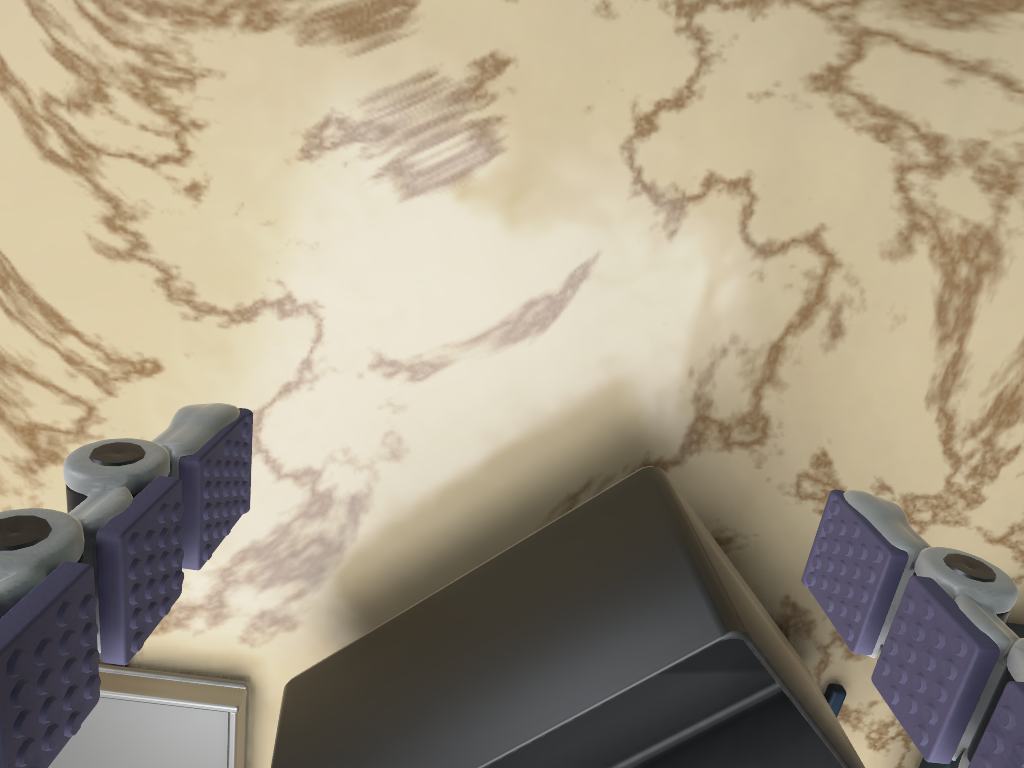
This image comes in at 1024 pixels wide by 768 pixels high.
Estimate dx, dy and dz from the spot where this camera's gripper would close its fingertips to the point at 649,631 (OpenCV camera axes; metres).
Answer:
(0.066, 0.105, 0.225)

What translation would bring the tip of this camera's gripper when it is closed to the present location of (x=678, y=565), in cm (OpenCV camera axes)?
(8.5, 7.6, 24.4)

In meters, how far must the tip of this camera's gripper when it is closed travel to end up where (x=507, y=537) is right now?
0.42

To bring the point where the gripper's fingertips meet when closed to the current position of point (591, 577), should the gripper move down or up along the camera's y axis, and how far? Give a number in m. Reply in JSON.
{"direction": "down", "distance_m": 0.090}

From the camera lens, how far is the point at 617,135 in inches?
18.20

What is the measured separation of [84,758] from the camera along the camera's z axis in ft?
2.03

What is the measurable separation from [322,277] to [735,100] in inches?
11.57

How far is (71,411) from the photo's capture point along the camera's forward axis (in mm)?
525

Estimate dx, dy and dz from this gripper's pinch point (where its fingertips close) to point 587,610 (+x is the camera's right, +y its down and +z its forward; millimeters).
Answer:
(37, 105, 258)

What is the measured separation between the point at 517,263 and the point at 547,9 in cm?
15.6

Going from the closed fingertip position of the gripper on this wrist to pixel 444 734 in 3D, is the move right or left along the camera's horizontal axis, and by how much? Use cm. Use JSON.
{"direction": "left", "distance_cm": 4.3}

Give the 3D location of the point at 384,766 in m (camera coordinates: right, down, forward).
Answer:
(-0.073, 0.218, 0.411)

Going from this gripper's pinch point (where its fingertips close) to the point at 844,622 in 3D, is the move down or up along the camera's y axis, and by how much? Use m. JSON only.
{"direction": "down", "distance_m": 0.022}

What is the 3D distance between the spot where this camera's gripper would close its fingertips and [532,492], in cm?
40.3

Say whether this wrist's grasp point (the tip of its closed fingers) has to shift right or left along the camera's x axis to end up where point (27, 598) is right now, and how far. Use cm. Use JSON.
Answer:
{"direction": "left", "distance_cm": 6.1}

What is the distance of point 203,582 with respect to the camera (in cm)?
57.3

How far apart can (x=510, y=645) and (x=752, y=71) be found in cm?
38.1

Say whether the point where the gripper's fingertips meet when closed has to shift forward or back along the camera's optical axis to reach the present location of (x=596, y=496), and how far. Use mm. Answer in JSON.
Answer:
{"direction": "forward", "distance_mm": 322}

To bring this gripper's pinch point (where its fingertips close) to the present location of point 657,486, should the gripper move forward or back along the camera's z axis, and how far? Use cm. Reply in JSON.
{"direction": "forward", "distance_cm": 29.7}

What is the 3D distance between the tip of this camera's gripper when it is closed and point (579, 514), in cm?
32.6
